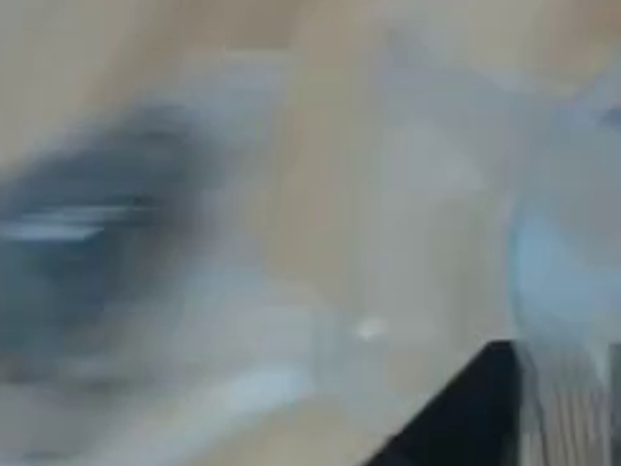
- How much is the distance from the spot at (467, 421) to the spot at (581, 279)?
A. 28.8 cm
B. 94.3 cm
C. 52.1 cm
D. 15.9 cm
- D
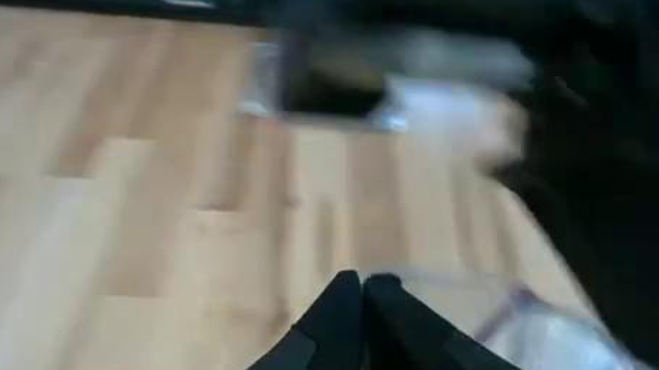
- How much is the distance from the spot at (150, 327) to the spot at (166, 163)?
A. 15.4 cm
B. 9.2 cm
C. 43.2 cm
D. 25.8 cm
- A
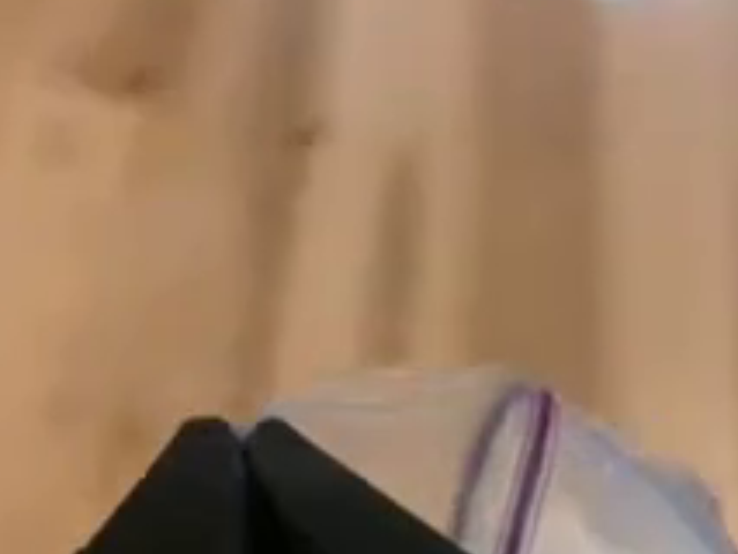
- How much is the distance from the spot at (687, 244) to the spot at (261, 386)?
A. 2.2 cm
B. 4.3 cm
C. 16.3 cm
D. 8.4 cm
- C
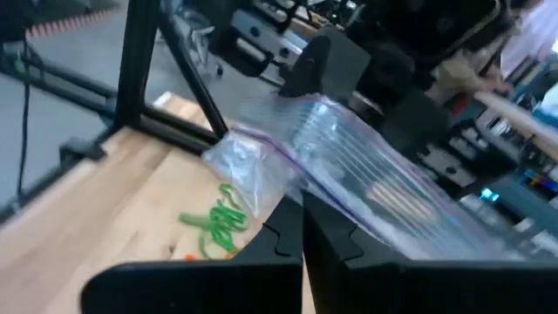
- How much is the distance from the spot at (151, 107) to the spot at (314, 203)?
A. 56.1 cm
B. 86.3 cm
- A
